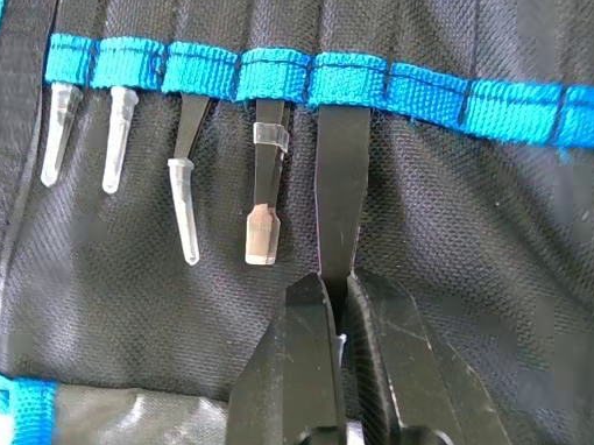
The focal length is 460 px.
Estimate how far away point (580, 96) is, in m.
0.100
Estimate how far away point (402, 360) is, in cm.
6.7
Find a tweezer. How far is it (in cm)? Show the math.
Pixel: (340, 183)
Edges: (335, 305), (344, 106)
Size in the image = √((344 - 335)² + (305 - 106)²) = 199 px
True size ≈ 4.5 cm
Depth = focal length × true size / size in the image = 460 × 4.5 / 199 = 10.4 cm
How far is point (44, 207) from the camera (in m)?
0.111
